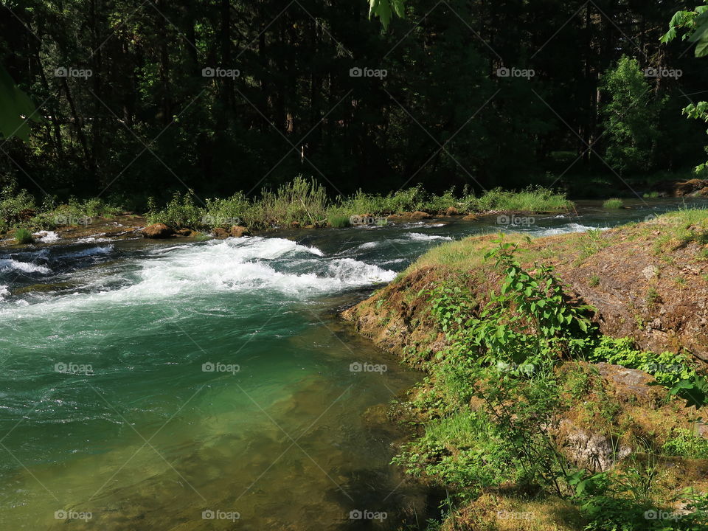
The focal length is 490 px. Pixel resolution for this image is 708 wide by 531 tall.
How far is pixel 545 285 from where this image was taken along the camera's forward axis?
588 cm

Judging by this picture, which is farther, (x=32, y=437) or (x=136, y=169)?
(x=136, y=169)

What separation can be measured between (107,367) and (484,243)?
247 inches

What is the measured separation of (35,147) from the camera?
2650 centimetres

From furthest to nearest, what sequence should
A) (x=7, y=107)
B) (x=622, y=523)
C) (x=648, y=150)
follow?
(x=648, y=150) → (x=622, y=523) → (x=7, y=107)

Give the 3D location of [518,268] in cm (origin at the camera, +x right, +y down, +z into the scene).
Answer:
(174, 3, 519)

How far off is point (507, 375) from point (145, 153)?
26501 millimetres

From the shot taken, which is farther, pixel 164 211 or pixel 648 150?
pixel 648 150

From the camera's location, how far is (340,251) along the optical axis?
48.6ft

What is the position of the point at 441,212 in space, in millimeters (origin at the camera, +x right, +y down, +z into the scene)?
(4133, -2494, 23234)

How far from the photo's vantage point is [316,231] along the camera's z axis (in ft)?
60.6

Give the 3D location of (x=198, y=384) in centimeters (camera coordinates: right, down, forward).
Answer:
(-206, 157, 649)

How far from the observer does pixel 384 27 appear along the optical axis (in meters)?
1.92

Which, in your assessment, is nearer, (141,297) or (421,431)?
(421,431)

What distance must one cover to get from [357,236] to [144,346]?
10.3 metres

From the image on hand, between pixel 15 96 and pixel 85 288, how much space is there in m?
11.3

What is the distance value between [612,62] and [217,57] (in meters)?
31.6

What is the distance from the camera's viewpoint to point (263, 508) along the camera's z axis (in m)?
4.02

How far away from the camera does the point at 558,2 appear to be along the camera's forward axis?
4053 cm

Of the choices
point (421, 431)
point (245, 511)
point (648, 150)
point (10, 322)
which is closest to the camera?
point (245, 511)

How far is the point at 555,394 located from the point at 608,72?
40.3 meters

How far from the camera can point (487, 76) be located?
33.8m

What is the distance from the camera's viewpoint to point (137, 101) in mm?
29078
